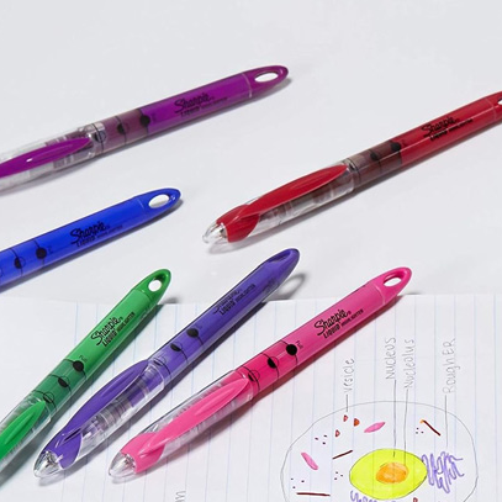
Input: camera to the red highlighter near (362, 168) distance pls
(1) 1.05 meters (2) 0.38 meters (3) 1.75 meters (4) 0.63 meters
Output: (4)
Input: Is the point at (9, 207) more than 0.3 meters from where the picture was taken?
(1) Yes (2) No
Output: (1)
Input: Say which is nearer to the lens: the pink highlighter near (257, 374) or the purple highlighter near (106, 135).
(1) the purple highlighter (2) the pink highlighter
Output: (2)
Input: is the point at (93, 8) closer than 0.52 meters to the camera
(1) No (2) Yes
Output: (1)
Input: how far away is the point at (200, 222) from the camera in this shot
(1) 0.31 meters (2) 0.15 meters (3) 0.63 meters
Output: (3)
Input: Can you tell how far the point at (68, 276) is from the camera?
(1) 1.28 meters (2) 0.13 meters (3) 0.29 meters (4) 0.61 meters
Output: (4)
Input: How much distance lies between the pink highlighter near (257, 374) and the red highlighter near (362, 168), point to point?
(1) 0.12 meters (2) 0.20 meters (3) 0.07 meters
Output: (1)
